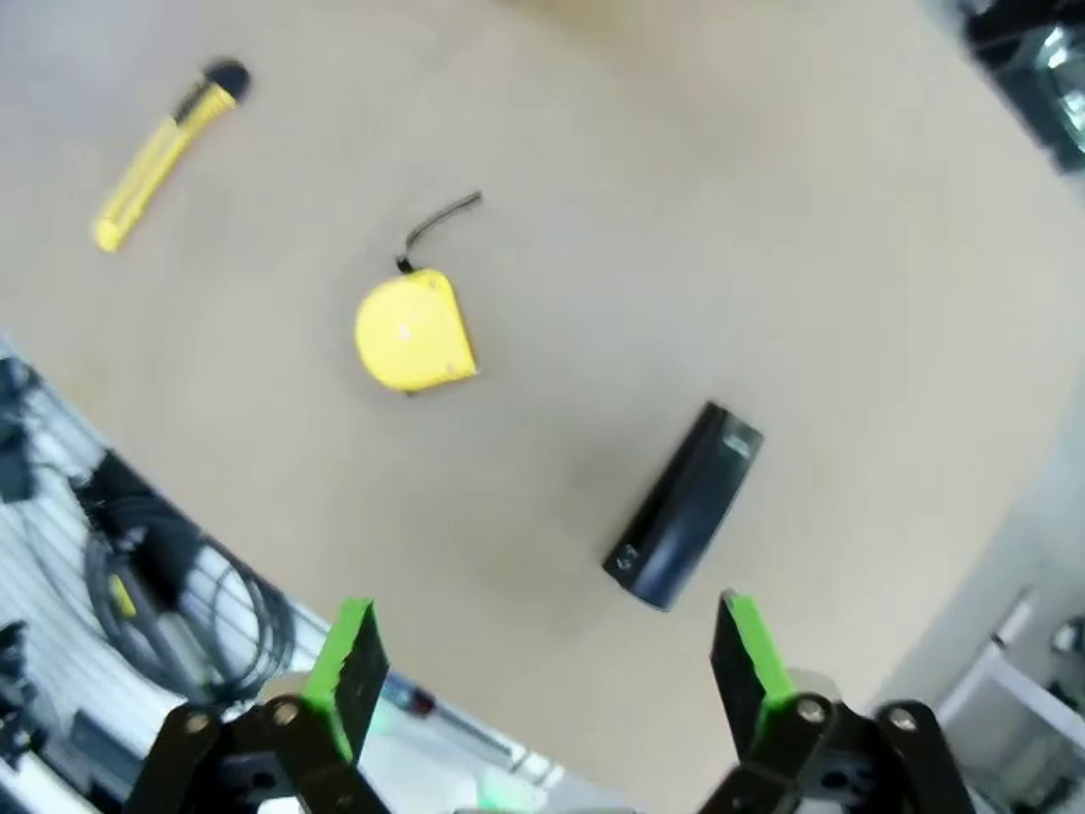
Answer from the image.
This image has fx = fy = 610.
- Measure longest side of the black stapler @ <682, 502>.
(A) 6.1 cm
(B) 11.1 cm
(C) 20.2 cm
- (B)
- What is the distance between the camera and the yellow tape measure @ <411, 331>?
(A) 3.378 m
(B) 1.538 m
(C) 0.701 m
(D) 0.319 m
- (D)
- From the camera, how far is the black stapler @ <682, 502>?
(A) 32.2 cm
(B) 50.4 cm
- (A)
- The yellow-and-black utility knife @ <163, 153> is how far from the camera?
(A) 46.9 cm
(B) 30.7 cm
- (B)
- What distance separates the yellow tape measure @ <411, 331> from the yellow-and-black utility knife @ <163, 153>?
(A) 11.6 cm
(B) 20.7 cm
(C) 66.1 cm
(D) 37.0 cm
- (B)
